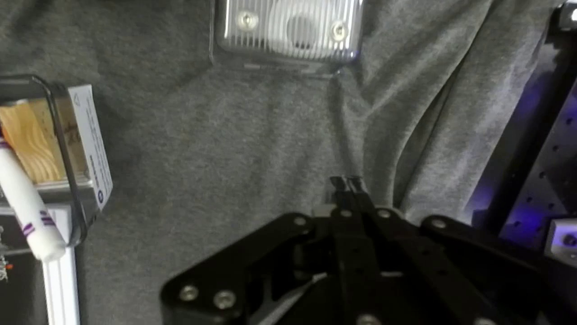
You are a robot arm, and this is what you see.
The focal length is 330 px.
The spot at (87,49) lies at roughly 0.255 m from the camera.
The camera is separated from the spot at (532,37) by 0.271 m.
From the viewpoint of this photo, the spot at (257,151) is 0.289 m away.
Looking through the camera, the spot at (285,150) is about 0.293 m away.
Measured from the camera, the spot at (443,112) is 0.277 m away.
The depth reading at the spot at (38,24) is 0.246 m.
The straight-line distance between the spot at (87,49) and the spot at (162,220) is 0.148 m.
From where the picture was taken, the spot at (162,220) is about 0.286 m away.
